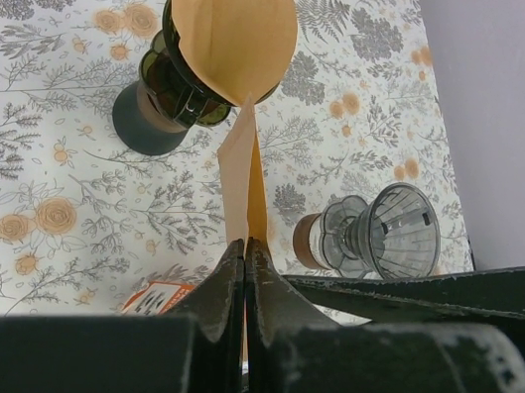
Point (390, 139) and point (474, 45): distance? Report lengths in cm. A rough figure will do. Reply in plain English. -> A straight line from point (390, 139) to point (474, 45) would be 30 cm long.
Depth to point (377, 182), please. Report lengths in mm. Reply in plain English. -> The z-distance from the camera to point (377, 182) is 686 mm.
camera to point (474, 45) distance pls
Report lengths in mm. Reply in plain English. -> From the viewpoint of this photo, point (474, 45) is 811 mm away.
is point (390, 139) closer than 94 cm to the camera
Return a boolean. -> True
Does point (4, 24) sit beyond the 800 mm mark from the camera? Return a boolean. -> False
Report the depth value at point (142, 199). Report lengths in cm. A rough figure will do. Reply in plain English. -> The estimated depth of point (142, 199) from the camera is 45 cm.
